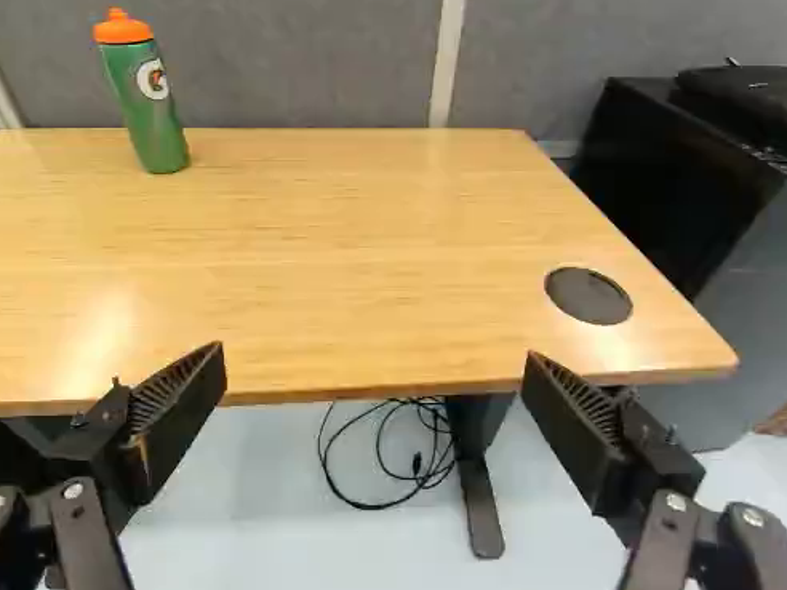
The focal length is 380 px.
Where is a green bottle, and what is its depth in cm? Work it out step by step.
Pixel: (151, 106)
Edge pixels: (119, 98), (167, 81)
Size in pixels = √((167 − 119)² + (98 − 81)²) = 51 px
True size ≈ 7.0 cm
Distance from the camera = focal length × true size ÷ size in pixels = 380 × 7.0 ÷ 51 = 52.2 cm
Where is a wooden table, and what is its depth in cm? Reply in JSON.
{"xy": [327, 224], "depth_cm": 52.6}
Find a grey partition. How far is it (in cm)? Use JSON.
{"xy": [279, 2], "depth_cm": 66.9}
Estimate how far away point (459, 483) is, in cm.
91.1
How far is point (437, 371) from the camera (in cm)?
35.5
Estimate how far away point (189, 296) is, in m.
0.417
